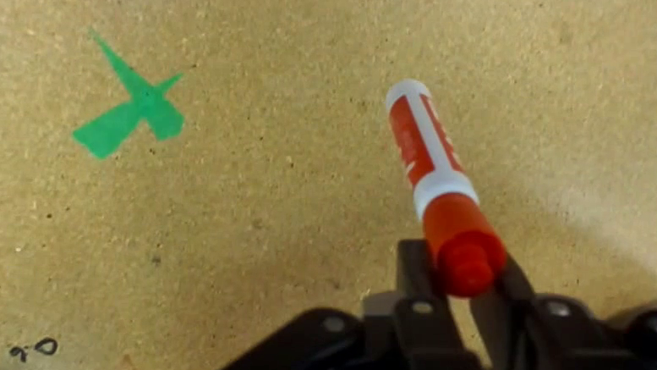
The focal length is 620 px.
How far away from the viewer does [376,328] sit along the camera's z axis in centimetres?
12.7

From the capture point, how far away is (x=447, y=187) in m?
0.169

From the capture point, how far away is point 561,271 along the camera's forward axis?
48.7cm

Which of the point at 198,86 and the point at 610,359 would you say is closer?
the point at 610,359

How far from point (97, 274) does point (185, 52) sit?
160 millimetres

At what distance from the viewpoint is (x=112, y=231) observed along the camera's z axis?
415 millimetres

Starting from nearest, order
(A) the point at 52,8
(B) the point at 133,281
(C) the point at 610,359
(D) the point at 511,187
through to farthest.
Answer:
1. (C) the point at 610,359
2. (A) the point at 52,8
3. (B) the point at 133,281
4. (D) the point at 511,187

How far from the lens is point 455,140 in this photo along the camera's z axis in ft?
1.456

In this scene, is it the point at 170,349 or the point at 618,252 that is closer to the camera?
the point at 170,349

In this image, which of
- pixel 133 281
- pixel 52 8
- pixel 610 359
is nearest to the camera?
pixel 610 359

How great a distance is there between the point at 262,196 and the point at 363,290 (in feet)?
0.346

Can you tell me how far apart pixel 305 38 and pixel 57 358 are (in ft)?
0.905

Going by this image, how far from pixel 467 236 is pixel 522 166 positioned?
0.332 m

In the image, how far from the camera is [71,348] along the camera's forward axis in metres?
0.429

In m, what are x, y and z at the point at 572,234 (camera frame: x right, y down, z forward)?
(0.191, 0.039, 0.480)

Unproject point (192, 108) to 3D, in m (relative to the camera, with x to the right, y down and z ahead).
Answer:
(-0.088, -0.049, 0.405)

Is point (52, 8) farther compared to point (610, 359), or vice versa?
point (52, 8)

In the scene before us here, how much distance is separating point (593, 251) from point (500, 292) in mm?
388

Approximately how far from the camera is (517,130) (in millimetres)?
451

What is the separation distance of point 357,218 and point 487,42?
6.00 inches

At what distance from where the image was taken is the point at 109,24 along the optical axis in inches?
15.13

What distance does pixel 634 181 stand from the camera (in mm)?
478

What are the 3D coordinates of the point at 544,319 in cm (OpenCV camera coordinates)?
(4.3, 2.7, 12.2)
